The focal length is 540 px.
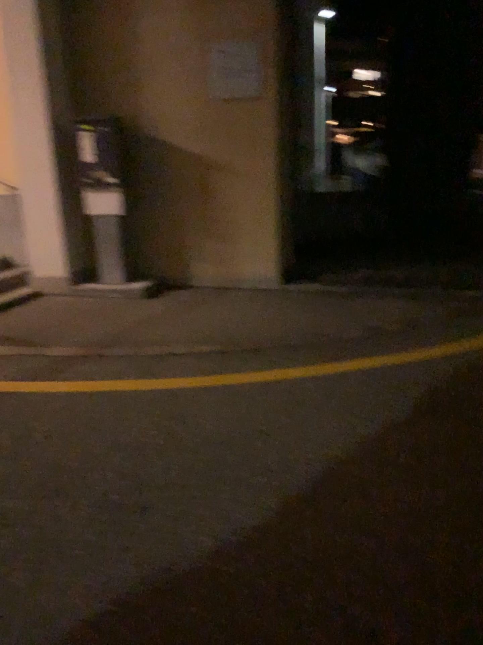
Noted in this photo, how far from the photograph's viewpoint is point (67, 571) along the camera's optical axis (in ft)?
6.42

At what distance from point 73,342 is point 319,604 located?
9.73 ft

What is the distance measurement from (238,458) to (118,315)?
8.40 ft

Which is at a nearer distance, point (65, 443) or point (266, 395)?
point (65, 443)

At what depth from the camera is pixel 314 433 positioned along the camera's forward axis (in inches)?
115

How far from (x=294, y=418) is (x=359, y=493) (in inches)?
29.4

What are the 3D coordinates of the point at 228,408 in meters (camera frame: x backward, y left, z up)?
(-3.20, 0.07, -0.55)

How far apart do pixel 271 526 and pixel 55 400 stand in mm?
1704

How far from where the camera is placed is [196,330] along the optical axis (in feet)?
14.8

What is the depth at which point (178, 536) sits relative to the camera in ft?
7.00

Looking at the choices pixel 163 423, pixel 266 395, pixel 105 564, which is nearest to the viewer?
pixel 105 564

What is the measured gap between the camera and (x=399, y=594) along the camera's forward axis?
1.85 metres

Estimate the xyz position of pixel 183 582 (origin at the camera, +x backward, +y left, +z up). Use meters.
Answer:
(-1.91, 0.20, -0.95)

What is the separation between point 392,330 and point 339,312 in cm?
60

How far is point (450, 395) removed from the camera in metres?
3.34

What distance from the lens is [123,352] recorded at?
4.03 m

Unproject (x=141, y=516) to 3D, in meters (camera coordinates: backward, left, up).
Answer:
(-2.25, 0.42, -0.84)

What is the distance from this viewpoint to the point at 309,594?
1855 millimetres

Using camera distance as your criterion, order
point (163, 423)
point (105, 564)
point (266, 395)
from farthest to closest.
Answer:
1. point (266, 395)
2. point (163, 423)
3. point (105, 564)

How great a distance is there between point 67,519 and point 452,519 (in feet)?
5.25

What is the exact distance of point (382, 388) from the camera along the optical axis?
3.46m
